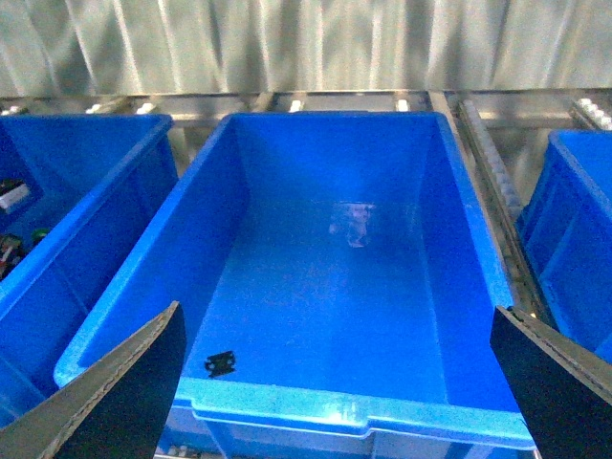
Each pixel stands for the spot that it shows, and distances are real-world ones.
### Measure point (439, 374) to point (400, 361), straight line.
The 3D distance between point (439, 374) and point (400, 361) comes to 47 mm.

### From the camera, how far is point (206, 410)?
Looking through the camera, point (206, 410) is about 248 mm away.

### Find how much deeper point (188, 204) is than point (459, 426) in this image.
Relative to point (459, 426), point (188, 204) is further back by 251 mm.

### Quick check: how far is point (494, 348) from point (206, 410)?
The real-world distance between point (494, 348) and point (206, 410) is approximately 205 mm.

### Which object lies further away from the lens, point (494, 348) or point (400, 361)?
When point (494, 348) and point (400, 361) are compared by camera distance, the farther is point (400, 361).

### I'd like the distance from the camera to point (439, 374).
From the viewpoint of this photo, point (439, 374) is 449 mm away.

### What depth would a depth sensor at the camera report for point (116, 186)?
Seen from the camera, point (116, 186) lies at a depth of 488 mm.

